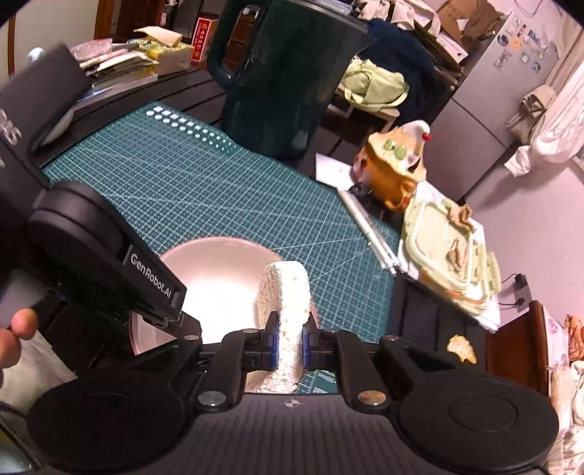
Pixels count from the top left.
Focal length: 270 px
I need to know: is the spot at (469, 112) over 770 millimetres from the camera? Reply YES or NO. YES
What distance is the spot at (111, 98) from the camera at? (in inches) About 12.8 inches from the camera.
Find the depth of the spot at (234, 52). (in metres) The depth is 1.500 metres.
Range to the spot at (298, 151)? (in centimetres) Maybe 38.6 centimetres.
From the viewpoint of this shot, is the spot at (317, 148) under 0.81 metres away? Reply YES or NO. YES
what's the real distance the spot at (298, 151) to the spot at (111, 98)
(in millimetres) About 338 millimetres, straight-line.
